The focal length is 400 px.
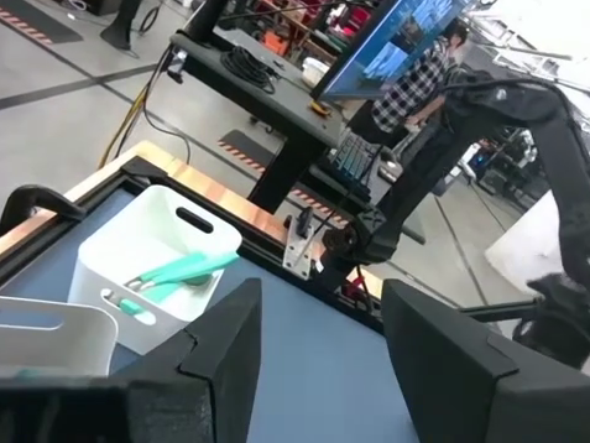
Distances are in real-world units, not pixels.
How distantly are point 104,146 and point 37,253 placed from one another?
6.188 feet

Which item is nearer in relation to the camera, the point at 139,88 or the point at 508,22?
the point at 139,88

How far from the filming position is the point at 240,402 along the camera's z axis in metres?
0.076

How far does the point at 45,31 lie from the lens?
8.907 feet

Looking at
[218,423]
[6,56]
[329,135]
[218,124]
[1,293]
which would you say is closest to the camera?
[218,423]

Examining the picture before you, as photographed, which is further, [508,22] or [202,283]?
[508,22]

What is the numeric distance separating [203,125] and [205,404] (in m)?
3.100

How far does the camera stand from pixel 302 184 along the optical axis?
1.009 m

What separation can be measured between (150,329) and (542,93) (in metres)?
0.500

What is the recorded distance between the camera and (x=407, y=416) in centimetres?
57.0

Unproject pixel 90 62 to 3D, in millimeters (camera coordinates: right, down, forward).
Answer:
(-1417, -1102, 2745)

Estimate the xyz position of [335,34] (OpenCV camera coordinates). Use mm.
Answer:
(384, -1769, 3795)

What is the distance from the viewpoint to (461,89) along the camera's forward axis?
20.59 inches

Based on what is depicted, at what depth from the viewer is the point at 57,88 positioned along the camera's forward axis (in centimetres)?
228.7

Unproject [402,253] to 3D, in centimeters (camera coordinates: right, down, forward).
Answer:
(84.0, 24.8, 314.7)

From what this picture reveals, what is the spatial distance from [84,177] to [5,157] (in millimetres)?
312

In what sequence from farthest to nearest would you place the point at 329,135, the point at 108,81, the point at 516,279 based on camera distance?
the point at 516,279 > the point at 108,81 > the point at 329,135

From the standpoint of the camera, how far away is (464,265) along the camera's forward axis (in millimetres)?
3743

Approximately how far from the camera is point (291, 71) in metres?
1.274

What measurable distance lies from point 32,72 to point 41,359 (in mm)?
2511

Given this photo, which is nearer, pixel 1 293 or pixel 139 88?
pixel 1 293

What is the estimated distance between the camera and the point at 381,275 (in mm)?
2714

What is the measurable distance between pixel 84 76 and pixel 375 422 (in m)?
2.783
